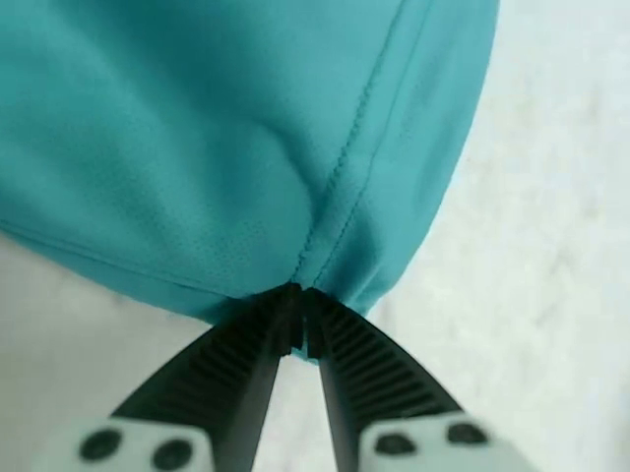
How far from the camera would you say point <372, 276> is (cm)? About 12.7 centimetres
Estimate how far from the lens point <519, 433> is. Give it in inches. About 5.4 inches
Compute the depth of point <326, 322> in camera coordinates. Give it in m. About 0.112 metres
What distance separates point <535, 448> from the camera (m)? About 0.139 metres
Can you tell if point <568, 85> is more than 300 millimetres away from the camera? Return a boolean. False
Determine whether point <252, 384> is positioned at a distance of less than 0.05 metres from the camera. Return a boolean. False
